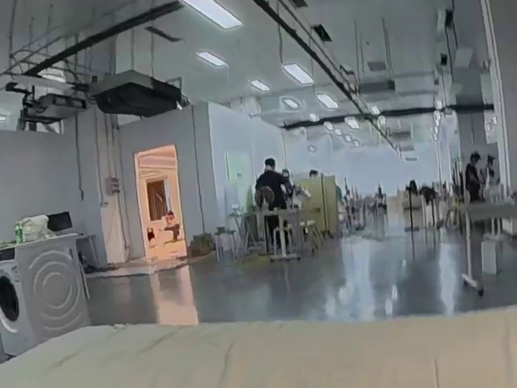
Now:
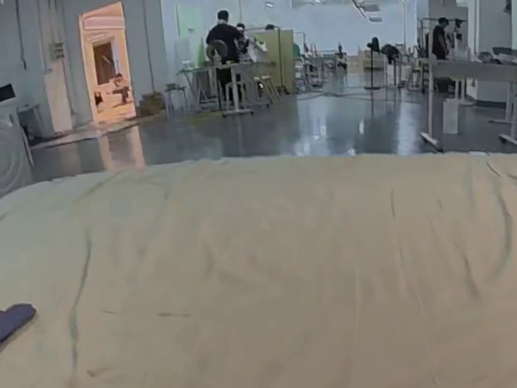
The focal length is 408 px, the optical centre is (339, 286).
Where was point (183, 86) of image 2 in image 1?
[233, 229]
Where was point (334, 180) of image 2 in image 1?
[383, 349]
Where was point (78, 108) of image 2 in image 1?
[131, 242]
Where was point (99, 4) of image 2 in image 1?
[154, 145]
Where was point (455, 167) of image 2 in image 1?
[494, 328]
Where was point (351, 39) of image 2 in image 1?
[390, 181]
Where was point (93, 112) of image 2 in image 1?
[146, 248]
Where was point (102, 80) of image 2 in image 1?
[155, 216]
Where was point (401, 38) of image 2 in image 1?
[437, 177]
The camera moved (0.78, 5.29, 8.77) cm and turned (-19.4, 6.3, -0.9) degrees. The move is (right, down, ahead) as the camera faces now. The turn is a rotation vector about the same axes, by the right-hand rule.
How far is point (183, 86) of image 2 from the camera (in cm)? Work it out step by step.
In image 1: (233, 229)
Lens distortion: too large to triangulate
Depth by eye ≈ 608.2 cm
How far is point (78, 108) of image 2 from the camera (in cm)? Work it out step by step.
In image 1: (131, 242)
Lens distortion: too large to triangulate
Depth by eye ≈ 627.8 cm
